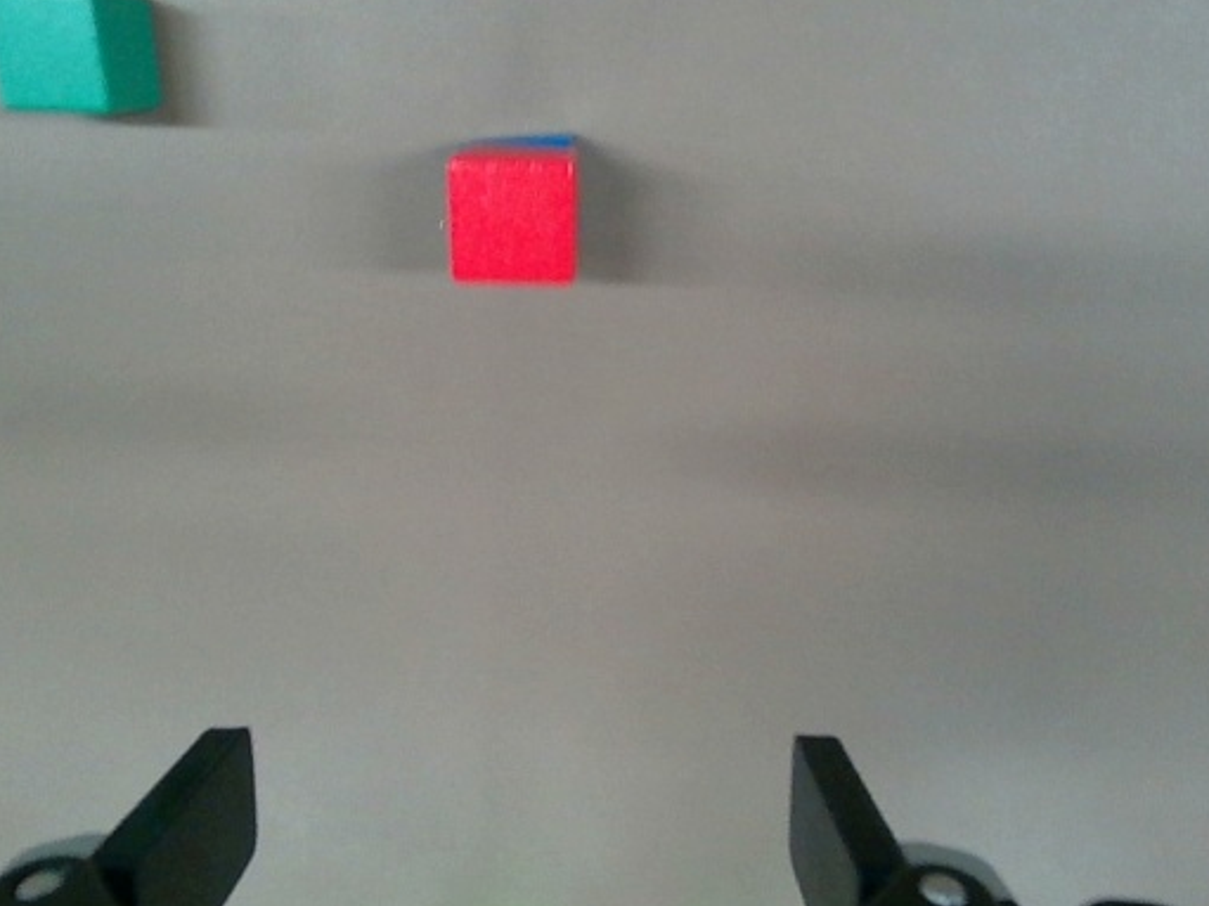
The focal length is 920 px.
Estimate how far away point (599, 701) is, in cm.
56.1
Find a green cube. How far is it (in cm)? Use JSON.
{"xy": [69, 50], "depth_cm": 38.3}
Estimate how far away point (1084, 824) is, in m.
0.585
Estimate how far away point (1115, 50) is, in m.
0.416
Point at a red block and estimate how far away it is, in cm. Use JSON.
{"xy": [516, 216], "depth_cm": 36.6}
